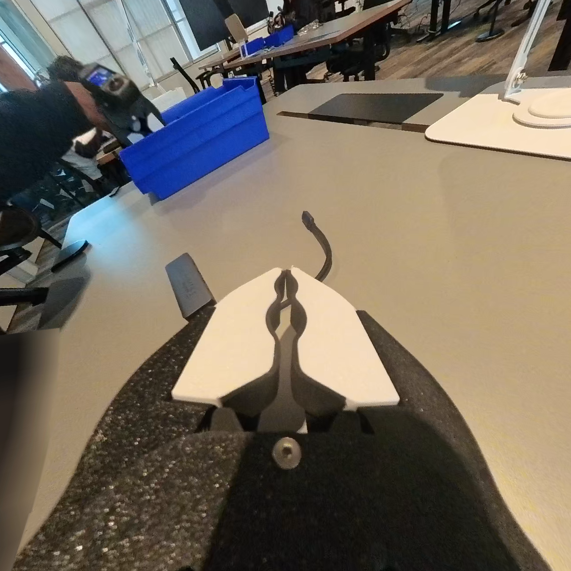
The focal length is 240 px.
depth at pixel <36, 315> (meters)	2.018
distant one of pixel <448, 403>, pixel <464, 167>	pixel <464, 167>
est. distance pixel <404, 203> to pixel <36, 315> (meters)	2.858
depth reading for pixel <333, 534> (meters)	0.039
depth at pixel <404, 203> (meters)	0.250
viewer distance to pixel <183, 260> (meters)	0.305
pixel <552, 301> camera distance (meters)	0.150
